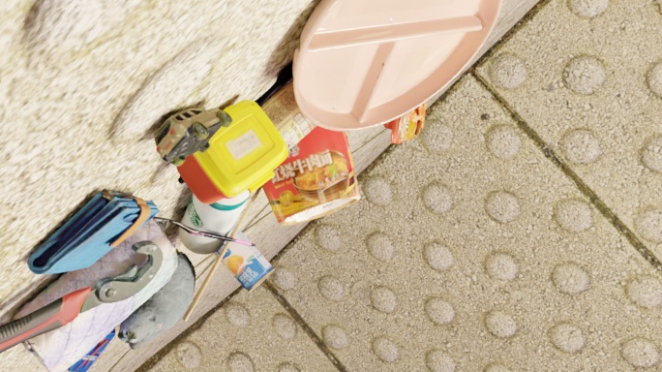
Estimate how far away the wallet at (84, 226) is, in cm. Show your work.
Opposite edges: (36, 274), (137, 197)
Actual span ≈ 12.0 cm
Apparent span = √((137 − 36)² + (274 − 197)²) = 127 px
Focal length ≈ 890 px
Distance = focal length × actual span ÷ apparent span = 890 × 12.0 ÷ 127 = 84.1 cm
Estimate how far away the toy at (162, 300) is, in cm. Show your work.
Opposite edges: (193, 267), (129, 346)
Actual span ≈ 13.8 cm
Apparent span = √((193 − 129)² + (346 − 267)²) = 102 px
Distance = focal length × actual span ÷ apparent span = 890 × 13.8 ÷ 102 = 120.4 cm
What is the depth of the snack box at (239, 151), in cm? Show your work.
Opposite edges: (269, 118), (199, 200)
Actual span ≈ 10.7 cm
Apparent span = √((269 − 199)² + (200 − 118)²) = 108 px
Distance = focal length × actual span ÷ apparent span = 890 × 10.7 ÷ 108 = 88.2 cm
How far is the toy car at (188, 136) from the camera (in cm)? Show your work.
Opposite edges: (156, 149), (224, 110)
Actual span ≈ 6.9 cm
Apparent span = √((224 − 156)² + (149 − 110)²) = 78 px
Distance = focal length × actual span ÷ apparent span = 890 × 6.9 ÷ 78 = 78.7 cm
